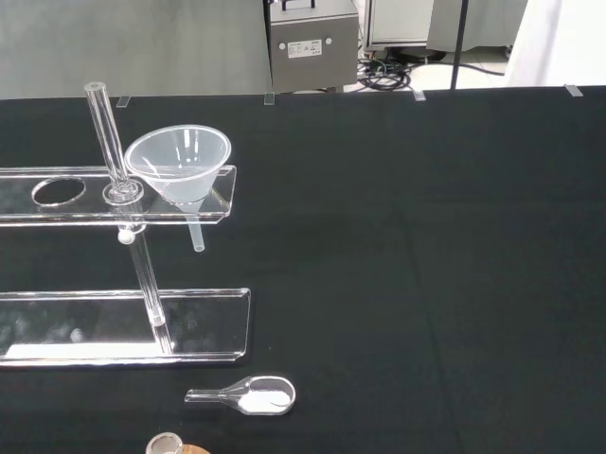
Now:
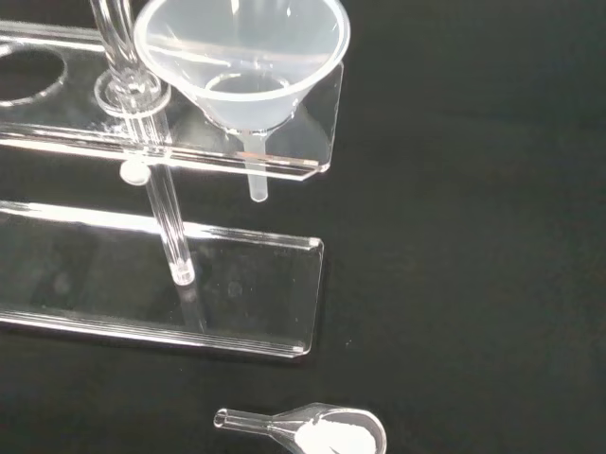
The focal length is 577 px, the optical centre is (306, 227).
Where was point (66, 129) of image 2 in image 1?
[87, 213]
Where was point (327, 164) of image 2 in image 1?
[228, 211]
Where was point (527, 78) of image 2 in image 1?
[384, 179]
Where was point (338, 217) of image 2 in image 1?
[260, 275]
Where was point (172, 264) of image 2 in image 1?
[149, 310]
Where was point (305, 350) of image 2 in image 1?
[242, 352]
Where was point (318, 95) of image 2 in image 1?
[223, 182]
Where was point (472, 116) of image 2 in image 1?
[348, 205]
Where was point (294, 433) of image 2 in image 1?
[238, 398]
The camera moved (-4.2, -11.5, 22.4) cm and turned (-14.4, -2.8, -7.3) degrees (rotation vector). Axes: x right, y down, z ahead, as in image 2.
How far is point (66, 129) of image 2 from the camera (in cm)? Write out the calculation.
Same point in image 1: (87, 213)
Lens distortion: small
Corrected for the turn = (87, 213) rotated by (14.4, 2.8, 7.3) degrees = (123, 38)
Disparity in y = 38 - 129 = -91 px
Pixels from centre = 38 - 227 = -189 px
Depth = (focal length * move down - pixels from centre * move ahead) / disparity = (577 * (-11.5) - (-189) * 22.4) / (-91) = (-6635.5 - (-4233.6)) / (-91) = -2401.9 / (-91) = 26.4 cm
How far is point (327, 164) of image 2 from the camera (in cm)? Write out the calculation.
Same point in image 1: (228, 211)
Lens distortion: small
Corrected for the turn = (228, 211) rotated by (14.4, 2.8, 7.3) degrees = (266, 54)
Disparity in y = 54 - 164 = -110 px
Pixels from centre = 54 - 227 = -173 px
Depth = (focal length * move down - pixels from centre * move ahead) / disparity = (577 * (-11.5) - (-173) * 22.4) / (-110) = (-6635.5 - (-3875.2)) / (-110) = -2760.3 / (-110) = 25.1 cm
